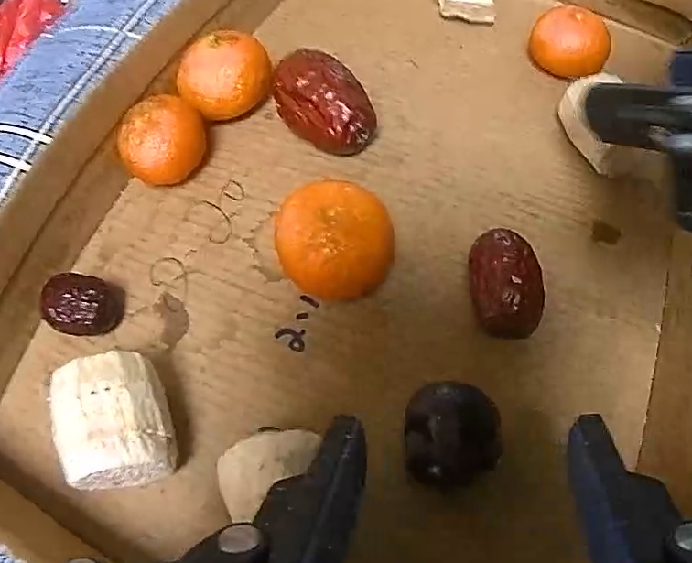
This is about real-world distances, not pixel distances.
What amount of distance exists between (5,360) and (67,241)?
0.045 meters

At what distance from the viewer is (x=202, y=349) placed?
0.163 meters

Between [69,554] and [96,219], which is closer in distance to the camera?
[69,554]

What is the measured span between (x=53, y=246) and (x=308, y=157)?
9.5 centimetres

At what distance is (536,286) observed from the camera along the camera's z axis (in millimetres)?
147

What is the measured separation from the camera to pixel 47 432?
155 millimetres

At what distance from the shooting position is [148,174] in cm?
18.1

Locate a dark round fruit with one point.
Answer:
[453,434]

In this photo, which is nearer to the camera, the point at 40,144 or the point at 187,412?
the point at 187,412

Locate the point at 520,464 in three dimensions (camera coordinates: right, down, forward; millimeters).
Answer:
(45, 50, 140)

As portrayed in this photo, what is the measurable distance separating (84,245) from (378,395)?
117 millimetres

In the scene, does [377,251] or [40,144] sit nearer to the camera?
[377,251]

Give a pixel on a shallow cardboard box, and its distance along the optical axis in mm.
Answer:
[690,360], 132 mm

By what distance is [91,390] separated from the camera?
0.417ft

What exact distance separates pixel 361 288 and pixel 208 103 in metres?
0.093

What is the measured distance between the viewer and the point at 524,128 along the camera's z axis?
197 millimetres

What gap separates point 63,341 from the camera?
0.168 metres

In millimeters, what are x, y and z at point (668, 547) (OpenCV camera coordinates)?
(45, 40, 65)

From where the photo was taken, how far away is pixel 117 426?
0.125 metres
